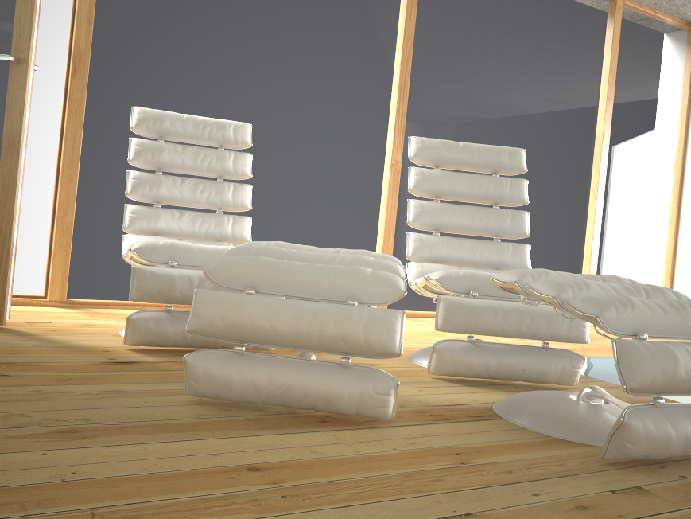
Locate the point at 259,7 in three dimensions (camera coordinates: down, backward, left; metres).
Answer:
(-1.37, -3.77, 0.47)

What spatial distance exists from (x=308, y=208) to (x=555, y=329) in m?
1.88

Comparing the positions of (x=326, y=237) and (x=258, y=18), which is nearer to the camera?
(x=258, y=18)

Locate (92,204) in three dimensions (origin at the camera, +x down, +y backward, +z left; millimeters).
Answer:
(-266, -3407, 1234)

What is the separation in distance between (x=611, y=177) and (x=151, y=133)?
363 cm

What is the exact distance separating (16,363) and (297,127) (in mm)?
2240

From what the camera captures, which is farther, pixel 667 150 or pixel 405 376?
pixel 667 150

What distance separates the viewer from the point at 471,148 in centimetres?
326

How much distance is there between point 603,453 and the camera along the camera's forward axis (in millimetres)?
1705

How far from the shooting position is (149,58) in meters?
3.48

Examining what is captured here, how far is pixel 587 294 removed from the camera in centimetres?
194

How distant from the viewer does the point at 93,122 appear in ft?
11.1

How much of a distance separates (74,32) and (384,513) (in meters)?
2.87

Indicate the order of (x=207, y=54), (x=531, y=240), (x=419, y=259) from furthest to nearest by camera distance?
(x=531, y=240) > (x=207, y=54) > (x=419, y=259)

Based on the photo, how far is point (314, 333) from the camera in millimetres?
1808

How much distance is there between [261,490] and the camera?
4.31 feet

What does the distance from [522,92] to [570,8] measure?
775 millimetres

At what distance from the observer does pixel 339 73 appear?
407 cm

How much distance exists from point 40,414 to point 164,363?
2.32 ft

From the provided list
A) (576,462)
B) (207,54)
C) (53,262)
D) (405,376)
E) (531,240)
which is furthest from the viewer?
(531,240)

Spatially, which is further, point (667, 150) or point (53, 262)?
point (667, 150)

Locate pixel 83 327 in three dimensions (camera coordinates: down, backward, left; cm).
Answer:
(28, -286, 107)

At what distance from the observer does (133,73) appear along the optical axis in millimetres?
3452
